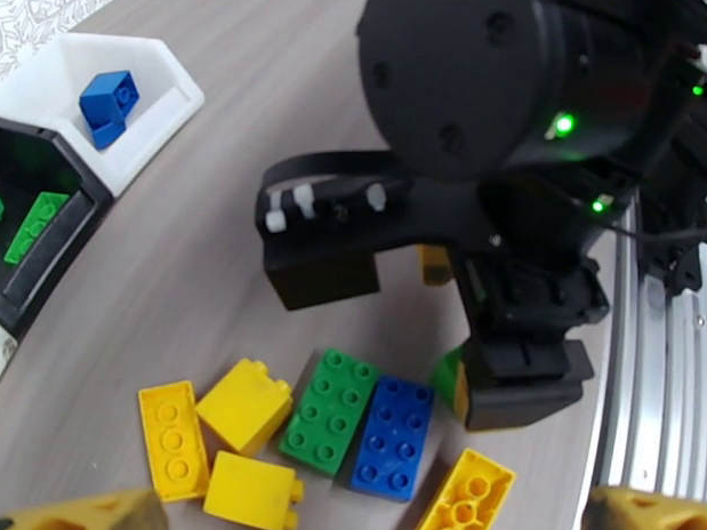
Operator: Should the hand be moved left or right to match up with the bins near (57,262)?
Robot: Left
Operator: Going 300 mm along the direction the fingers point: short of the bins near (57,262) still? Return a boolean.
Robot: False
